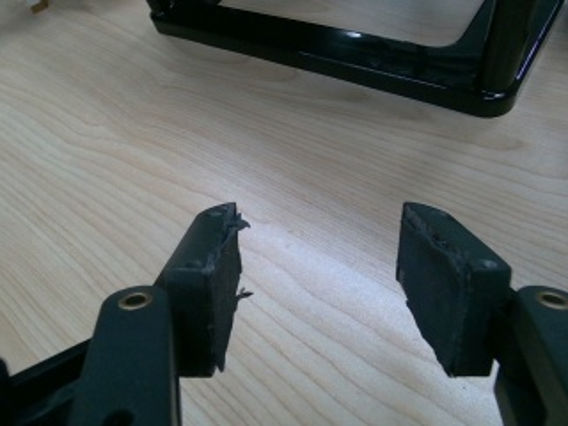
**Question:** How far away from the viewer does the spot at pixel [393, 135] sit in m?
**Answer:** 0.20

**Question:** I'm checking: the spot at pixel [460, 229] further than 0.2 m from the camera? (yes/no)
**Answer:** no

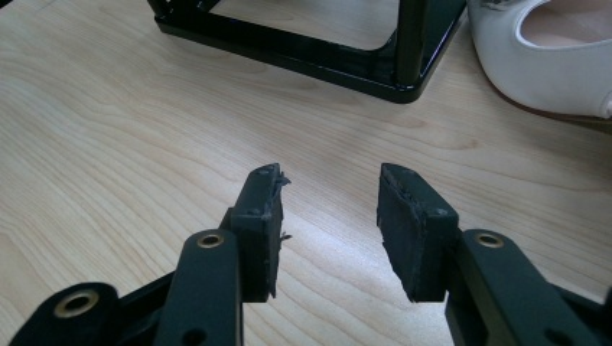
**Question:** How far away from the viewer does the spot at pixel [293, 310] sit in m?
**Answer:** 0.16

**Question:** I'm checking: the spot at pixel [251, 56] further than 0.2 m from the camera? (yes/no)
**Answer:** yes

